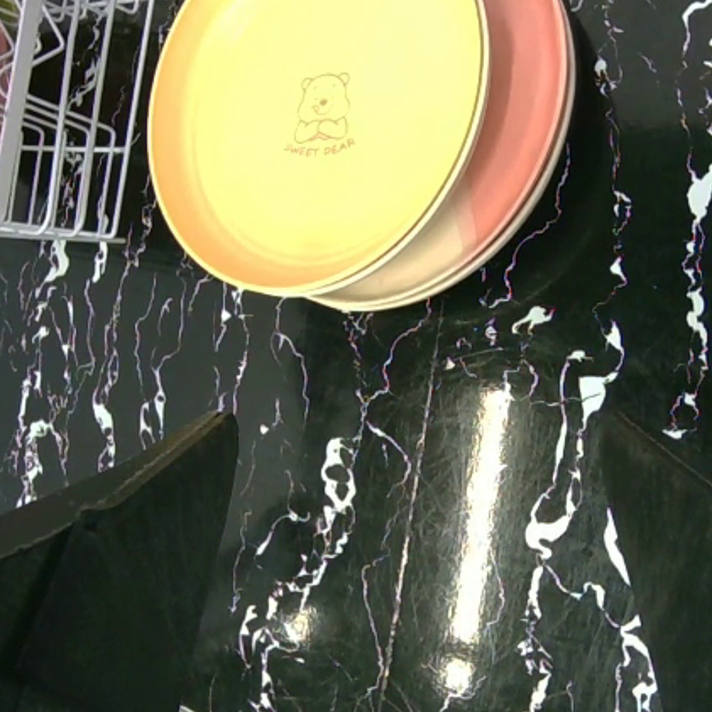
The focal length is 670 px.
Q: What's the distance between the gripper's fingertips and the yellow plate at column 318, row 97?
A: The gap is 0.254 m.
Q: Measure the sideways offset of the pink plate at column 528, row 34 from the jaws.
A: 0.050 m right, approximately.
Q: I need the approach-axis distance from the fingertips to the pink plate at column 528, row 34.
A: About 0.219 m, forward only.
